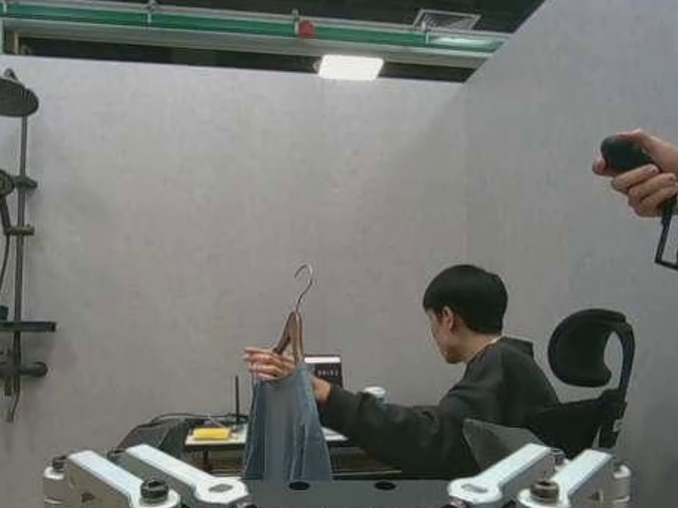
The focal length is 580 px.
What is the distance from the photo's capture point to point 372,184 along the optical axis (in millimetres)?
2526

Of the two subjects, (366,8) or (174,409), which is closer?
(174,409)

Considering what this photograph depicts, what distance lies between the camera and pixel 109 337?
2.208m

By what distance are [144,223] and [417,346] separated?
48.58 inches

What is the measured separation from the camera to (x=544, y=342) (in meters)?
1.944

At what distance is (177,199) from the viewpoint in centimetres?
234.0

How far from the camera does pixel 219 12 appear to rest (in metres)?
4.109

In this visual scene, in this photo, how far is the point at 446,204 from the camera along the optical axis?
2587mm

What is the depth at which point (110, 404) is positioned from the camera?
217.5 centimetres

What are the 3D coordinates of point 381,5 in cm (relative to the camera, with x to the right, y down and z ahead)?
(36.7, -220.5, 535.1)

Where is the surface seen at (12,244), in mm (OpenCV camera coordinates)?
(-1261, -39, 2169)

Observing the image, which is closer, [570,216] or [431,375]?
[570,216]

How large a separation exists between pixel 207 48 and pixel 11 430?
334.5 centimetres

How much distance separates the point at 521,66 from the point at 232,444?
5.463 feet

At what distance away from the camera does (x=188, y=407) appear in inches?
87.71

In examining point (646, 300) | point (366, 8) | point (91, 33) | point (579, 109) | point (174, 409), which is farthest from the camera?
point (366, 8)

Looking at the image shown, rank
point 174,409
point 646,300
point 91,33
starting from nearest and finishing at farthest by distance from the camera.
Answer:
1. point 646,300
2. point 174,409
3. point 91,33

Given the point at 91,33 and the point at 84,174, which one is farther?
the point at 91,33

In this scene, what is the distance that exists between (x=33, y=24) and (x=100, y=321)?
263.8 cm

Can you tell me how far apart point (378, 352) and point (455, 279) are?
104.8 centimetres

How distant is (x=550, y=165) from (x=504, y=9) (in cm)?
425.9

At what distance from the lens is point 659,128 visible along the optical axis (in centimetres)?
150.6

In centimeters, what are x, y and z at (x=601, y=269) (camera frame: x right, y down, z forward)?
(74.9, 4.7, 171.3)
